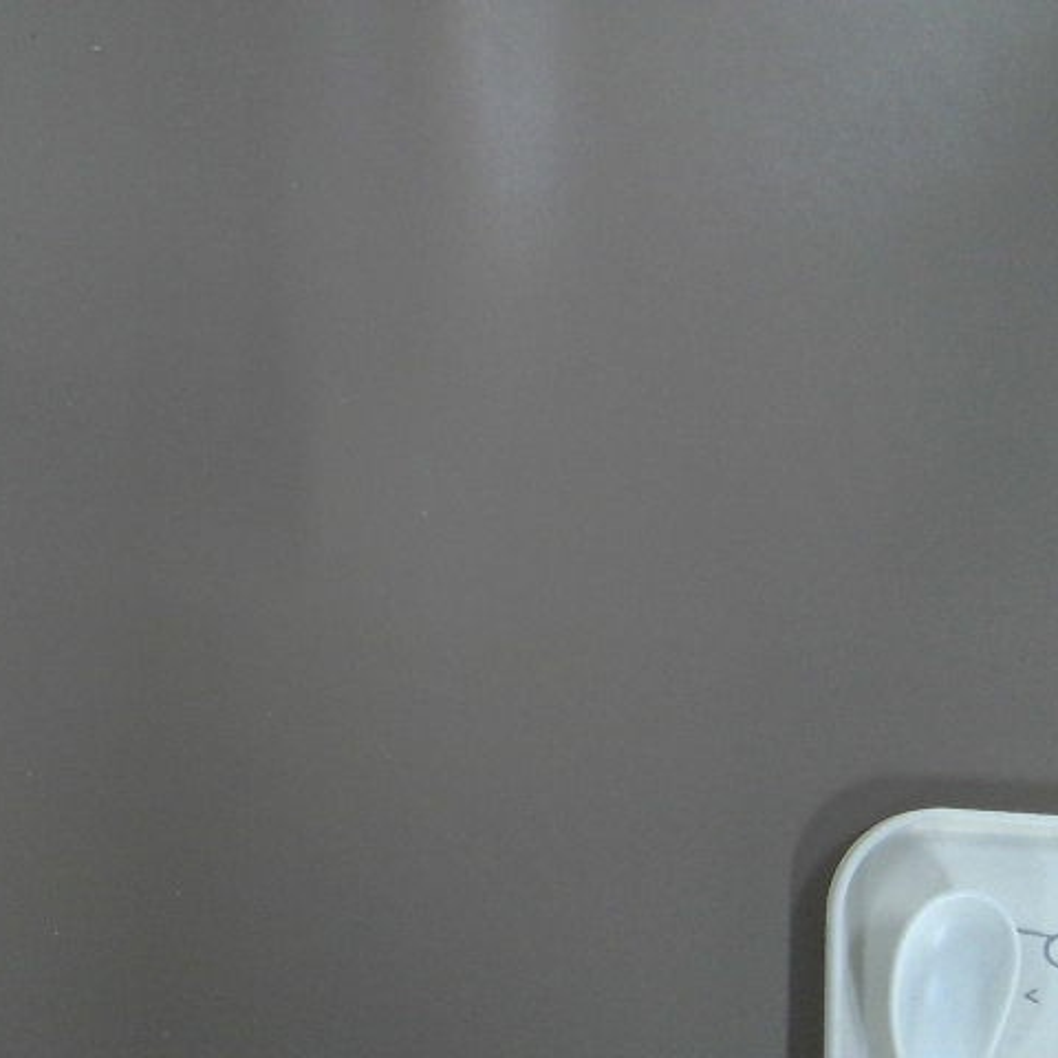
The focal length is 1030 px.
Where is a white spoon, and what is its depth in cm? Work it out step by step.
Pixel: (955, 957)
Edges: (893, 974), (1017, 974)
Apparent size = 1017 - 893 = 124 px
True size ≈ 3.5 cm
Distance from the camera = focal length * true size / apparent size = 1030 * 3.5 / 124 = 29.1 cm
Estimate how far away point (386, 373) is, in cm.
33.8
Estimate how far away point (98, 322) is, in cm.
34.1
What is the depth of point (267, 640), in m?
0.327
